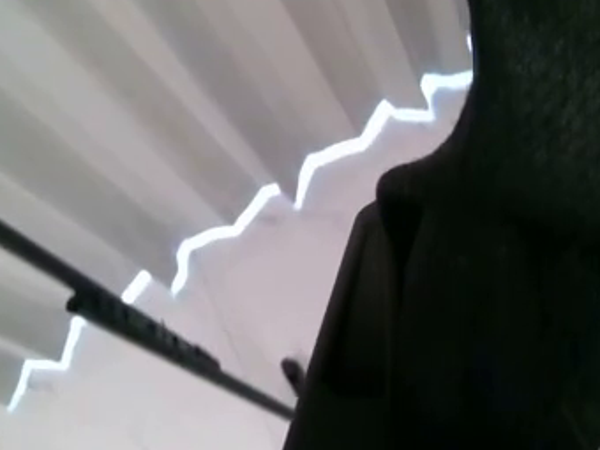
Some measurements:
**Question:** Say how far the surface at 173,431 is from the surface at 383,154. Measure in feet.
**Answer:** around 2.8 feet

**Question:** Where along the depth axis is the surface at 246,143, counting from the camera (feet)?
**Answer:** around 4.6 feet

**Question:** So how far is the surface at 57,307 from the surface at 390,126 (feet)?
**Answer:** around 3.2 feet

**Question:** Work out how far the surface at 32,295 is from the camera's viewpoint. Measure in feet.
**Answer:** around 4.7 feet

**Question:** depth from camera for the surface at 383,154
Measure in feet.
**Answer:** around 4.9 feet

